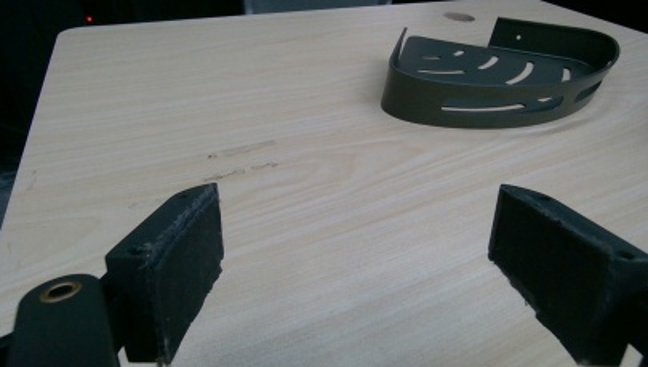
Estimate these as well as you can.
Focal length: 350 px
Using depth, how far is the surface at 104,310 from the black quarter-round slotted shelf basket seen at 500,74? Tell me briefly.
approx 42.8 cm
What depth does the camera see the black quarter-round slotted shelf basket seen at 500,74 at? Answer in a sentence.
Its depth is about 38.6 cm.
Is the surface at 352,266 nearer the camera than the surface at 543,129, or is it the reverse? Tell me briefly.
Going with the surface at 352,266.
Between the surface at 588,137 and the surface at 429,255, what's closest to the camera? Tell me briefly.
the surface at 429,255
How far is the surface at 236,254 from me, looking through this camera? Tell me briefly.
Around 19.4 cm.
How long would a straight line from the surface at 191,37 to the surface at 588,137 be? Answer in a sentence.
I get 43.4 cm.
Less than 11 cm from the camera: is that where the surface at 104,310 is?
Yes
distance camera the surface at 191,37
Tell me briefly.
Around 42.2 cm.
